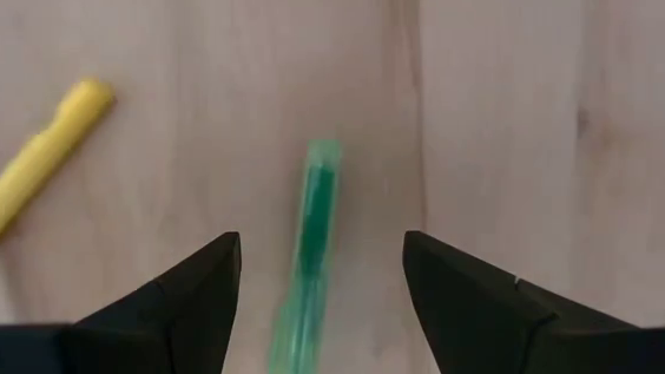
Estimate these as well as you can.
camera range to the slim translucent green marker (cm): 12.5
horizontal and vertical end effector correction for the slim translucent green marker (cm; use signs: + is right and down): (-0.8, 3.5)
